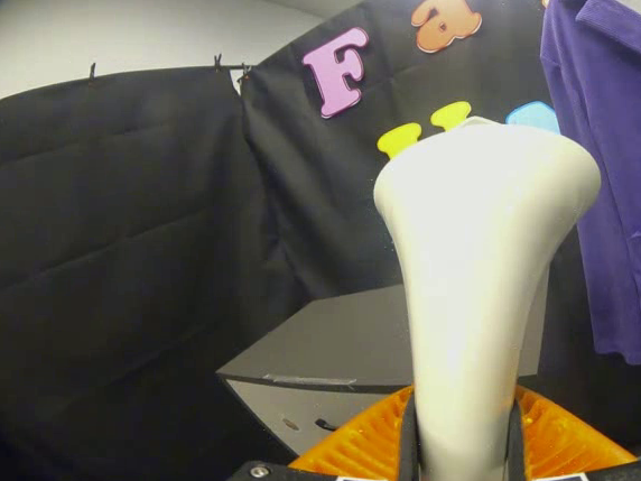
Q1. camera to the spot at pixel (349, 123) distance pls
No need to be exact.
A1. 1.14 m.

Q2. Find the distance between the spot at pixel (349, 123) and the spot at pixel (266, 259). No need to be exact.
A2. 0.58 m.

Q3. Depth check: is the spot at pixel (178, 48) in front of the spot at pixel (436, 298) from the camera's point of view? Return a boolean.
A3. False

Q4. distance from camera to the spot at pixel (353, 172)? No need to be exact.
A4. 1.16 m.

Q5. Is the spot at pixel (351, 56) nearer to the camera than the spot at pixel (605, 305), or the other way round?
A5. The spot at pixel (605, 305).

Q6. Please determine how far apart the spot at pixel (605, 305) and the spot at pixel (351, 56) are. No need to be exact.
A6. 1.12 m.

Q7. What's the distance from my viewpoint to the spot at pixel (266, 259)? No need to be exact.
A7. 1.26 m.

